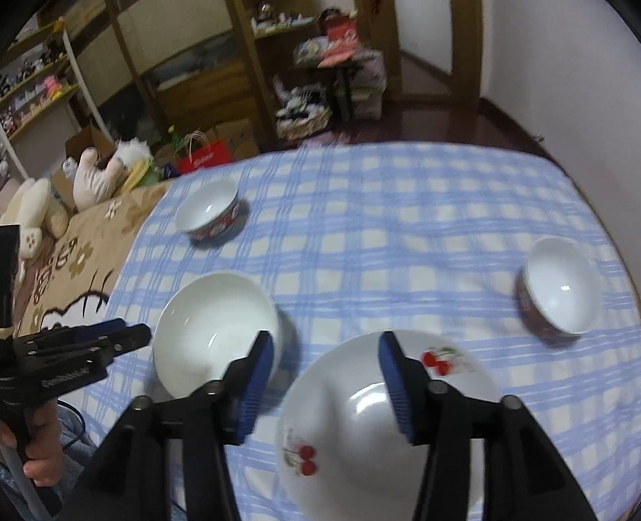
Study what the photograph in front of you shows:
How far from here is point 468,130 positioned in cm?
132.9

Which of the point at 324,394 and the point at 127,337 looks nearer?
the point at 127,337

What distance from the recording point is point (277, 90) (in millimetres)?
1212

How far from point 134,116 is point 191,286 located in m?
1.811

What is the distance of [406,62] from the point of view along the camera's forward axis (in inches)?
55.51

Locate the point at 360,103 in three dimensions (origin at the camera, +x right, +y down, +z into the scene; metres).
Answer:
(0.236, -0.947, 1.341)

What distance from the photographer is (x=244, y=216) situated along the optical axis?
38.5 cm

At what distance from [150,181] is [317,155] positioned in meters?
0.769

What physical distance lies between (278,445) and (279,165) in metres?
0.425

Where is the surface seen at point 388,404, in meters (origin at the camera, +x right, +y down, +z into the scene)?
(0.058, 0.123, 0.192)

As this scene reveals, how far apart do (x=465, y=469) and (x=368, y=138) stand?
4.917ft

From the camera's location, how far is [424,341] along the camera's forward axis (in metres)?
0.194

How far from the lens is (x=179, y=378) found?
0.208 meters

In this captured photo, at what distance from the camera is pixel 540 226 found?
26.2cm

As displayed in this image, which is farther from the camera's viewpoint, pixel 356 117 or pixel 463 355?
pixel 356 117

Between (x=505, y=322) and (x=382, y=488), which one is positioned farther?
(x=505, y=322)

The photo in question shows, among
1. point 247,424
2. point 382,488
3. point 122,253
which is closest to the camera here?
point 247,424

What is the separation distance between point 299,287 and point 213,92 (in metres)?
1.434

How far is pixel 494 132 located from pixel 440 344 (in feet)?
5.987

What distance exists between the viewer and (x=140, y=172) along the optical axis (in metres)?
0.773

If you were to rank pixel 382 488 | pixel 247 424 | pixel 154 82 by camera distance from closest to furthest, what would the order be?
pixel 247 424 → pixel 382 488 → pixel 154 82

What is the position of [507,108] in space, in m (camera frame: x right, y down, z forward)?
(1.285, -1.081, 1.225)

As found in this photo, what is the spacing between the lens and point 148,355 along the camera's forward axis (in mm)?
270
